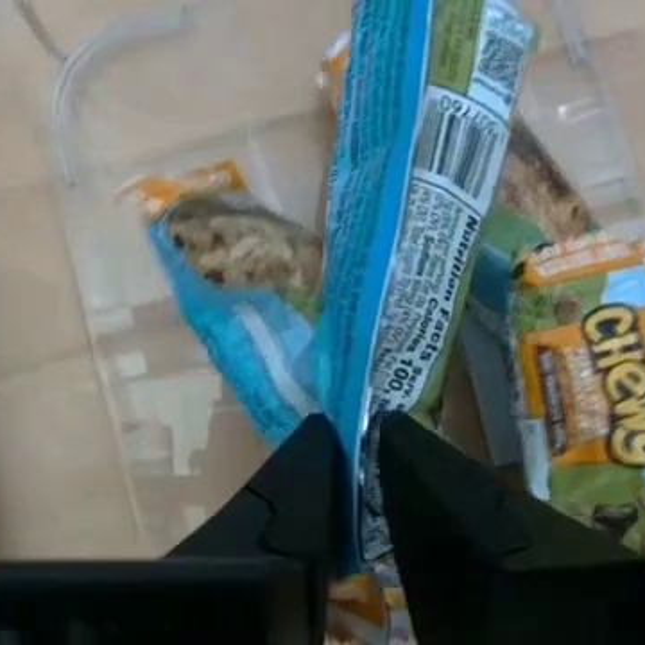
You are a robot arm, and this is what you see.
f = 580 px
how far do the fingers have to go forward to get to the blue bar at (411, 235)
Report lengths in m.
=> 0.006 meters
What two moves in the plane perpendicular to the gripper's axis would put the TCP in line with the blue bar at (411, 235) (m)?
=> Right 0.010 meters; up 0.036 meters
